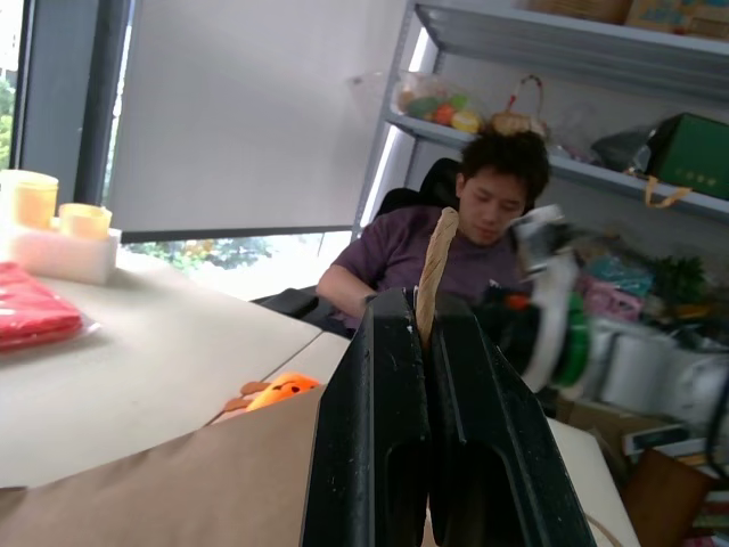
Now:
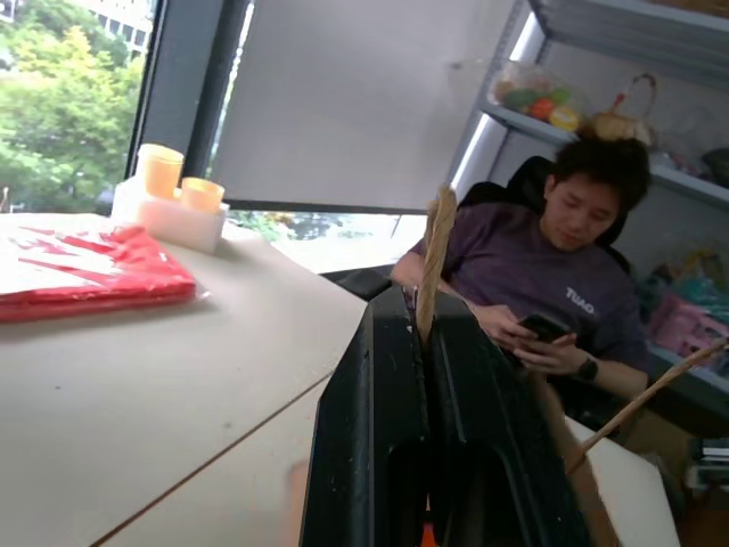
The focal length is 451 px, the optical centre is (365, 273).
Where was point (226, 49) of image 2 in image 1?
[106, 72]
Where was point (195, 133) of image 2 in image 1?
[82, 163]
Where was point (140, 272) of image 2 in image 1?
[7, 310]
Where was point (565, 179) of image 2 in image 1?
[473, 175]
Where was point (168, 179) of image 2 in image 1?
[42, 207]
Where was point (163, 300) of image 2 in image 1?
[39, 338]
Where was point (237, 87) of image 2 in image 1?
[125, 112]
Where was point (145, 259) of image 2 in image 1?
[15, 295]
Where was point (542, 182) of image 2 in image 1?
[453, 182]
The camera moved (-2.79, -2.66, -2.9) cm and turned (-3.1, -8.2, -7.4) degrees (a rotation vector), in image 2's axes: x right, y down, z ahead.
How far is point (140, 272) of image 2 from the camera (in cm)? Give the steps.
In image 1: (7, 310)
Lens distortion: too large to triangulate
Depth by eye ≈ 48.7 cm
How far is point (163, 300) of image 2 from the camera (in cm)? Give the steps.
In image 1: (39, 338)
Lens distortion: too large to triangulate
Depth by eye ≈ 48.4 cm
